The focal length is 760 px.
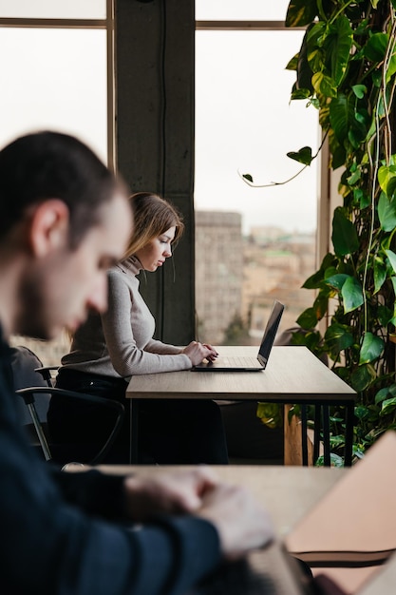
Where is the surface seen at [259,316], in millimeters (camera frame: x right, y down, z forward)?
(386, 116, 4777)

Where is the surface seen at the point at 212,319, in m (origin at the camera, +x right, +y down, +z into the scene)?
(0.09, 0.14, 4.73)

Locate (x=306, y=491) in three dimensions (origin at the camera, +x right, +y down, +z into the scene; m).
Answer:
(0.18, 0.31, 1.24)

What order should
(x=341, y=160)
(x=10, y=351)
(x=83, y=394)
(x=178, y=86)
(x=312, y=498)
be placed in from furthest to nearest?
(x=178, y=86) > (x=341, y=160) > (x=83, y=394) > (x=312, y=498) > (x=10, y=351)

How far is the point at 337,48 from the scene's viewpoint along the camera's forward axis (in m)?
3.21

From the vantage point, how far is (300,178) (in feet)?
15.6

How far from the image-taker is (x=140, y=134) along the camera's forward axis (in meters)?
4.21

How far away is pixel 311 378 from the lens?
2.67m

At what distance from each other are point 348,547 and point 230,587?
0.32m

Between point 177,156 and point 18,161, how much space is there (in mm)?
3380

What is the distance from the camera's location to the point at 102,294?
0.98 m

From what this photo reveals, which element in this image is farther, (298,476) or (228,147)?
(228,147)

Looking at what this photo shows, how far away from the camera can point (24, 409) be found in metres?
3.41

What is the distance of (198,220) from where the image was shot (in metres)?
4.72

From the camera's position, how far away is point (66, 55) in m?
4.61

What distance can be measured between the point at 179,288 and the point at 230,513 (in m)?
3.35

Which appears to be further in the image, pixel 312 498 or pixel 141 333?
pixel 141 333

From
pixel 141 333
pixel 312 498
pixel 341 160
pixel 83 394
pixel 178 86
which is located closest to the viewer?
pixel 312 498

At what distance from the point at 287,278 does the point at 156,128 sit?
1.28m

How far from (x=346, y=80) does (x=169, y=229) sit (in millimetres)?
1314

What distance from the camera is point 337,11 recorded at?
3.36 metres

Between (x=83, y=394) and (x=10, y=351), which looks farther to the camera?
(x=83, y=394)

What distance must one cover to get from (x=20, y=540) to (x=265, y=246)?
4157 mm
